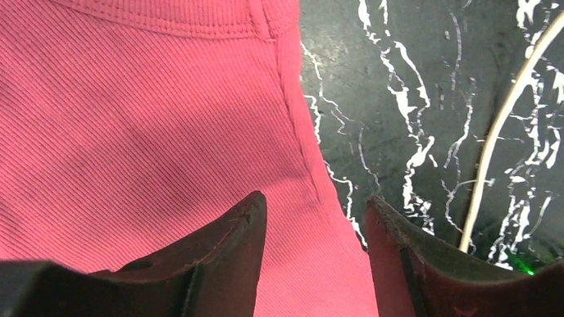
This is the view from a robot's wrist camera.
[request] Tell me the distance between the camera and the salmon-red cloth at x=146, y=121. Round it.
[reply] Roughly 14 centimetres from the viewpoint.
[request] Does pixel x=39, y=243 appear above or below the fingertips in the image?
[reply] Pixel x=39, y=243 appears below the fingertips in the image.
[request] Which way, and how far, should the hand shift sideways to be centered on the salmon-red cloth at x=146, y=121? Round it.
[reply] Maybe 7 centimetres left.
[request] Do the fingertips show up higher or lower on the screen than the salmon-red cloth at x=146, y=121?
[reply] In the camera image, the fingertips appear lower than the salmon-red cloth at x=146, y=121.
